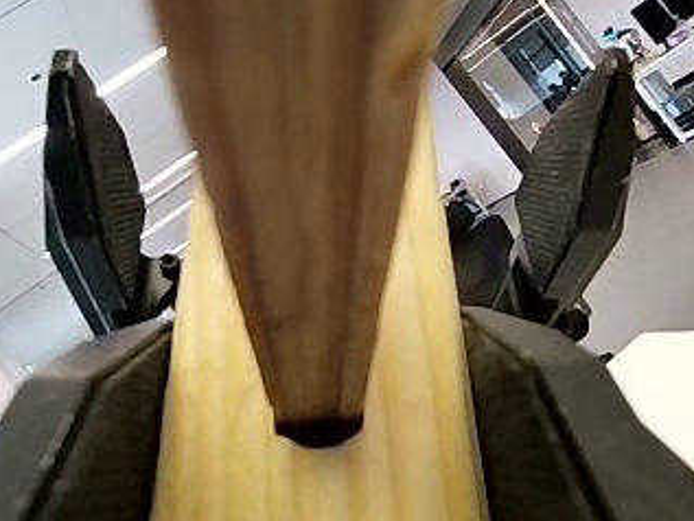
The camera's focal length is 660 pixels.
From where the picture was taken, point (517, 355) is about 8.1 centimeters away.
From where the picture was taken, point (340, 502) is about 7.8 centimeters away.
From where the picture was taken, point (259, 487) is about 8.0 centimeters away.
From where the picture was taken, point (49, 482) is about 6.2 centimeters away.
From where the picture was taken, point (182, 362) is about 8.8 centimeters away.
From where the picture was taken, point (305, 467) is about 8.0 centimeters away.
